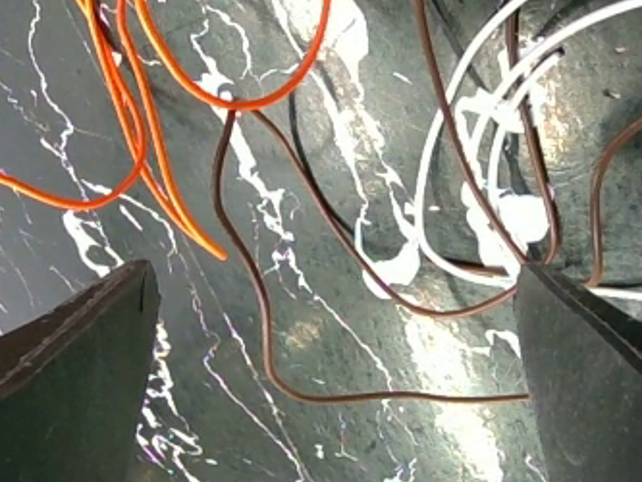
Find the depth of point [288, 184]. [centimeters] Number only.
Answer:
21.2
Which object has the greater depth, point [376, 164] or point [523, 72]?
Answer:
point [376, 164]
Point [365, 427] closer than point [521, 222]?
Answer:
no
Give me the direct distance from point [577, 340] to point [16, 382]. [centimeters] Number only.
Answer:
7.6
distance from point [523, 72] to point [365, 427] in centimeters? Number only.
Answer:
15.6
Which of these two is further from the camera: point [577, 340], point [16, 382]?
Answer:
point [577, 340]
